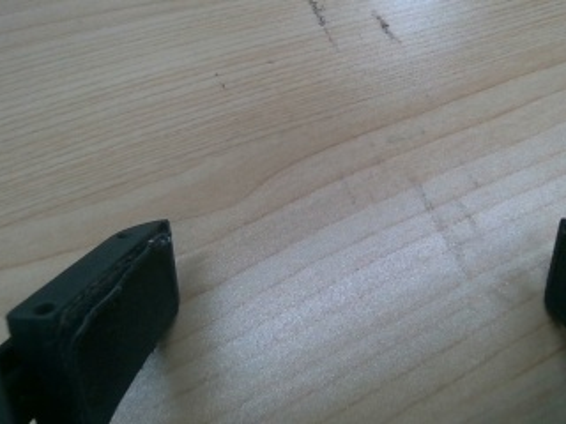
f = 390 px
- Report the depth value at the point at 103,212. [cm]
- about 11.8 cm
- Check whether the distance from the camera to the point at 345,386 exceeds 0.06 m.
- yep
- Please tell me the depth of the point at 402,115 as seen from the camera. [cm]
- about 12.2 cm
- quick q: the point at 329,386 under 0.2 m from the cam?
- yep
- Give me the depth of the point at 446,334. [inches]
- about 3.6 in
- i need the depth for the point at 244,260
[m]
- about 0.106 m
